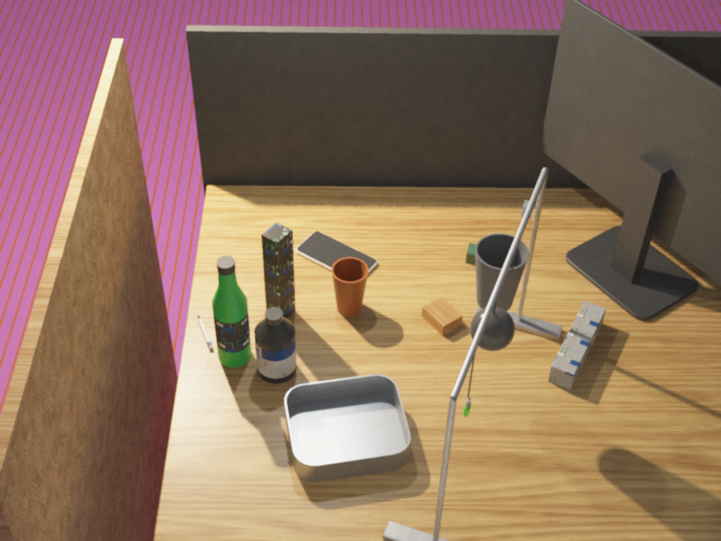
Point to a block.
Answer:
[441,315]

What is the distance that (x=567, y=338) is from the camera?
187.5 centimetres

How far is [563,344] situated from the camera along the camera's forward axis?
186.4 centimetres

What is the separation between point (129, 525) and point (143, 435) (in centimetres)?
21.1

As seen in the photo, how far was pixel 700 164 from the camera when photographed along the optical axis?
1.783 meters

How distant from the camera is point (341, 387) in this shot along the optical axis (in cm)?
180.3

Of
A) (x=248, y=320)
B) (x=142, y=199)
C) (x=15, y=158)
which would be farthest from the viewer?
(x=15, y=158)

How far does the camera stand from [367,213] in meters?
2.167

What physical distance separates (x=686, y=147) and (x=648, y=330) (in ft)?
1.167

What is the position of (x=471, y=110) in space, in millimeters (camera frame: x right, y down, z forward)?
(222, -319, 2111)

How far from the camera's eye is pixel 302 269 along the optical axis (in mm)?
2047

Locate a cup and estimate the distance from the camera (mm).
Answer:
(349,284), 1887 mm

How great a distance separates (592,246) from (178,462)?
0.918 metres

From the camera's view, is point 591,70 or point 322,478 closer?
point 322,478

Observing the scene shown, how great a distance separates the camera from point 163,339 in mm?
2465

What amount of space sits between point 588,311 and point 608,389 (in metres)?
0.157

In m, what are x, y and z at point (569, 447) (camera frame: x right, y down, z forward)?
(0.349, 0.295, 1.755)

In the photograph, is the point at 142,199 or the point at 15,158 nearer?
the point at 142,199

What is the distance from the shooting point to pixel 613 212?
85.97 inches
